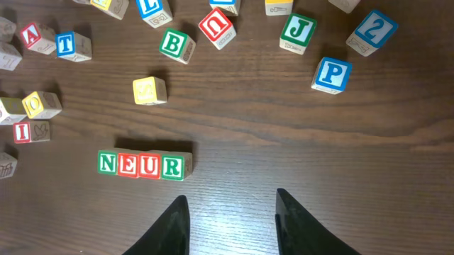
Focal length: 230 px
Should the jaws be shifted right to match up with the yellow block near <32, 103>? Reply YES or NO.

NO

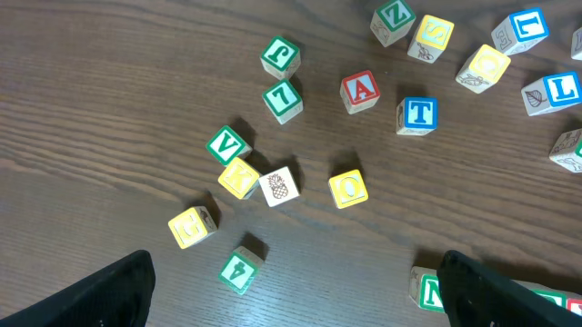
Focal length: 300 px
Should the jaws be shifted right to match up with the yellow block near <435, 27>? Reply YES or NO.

YES

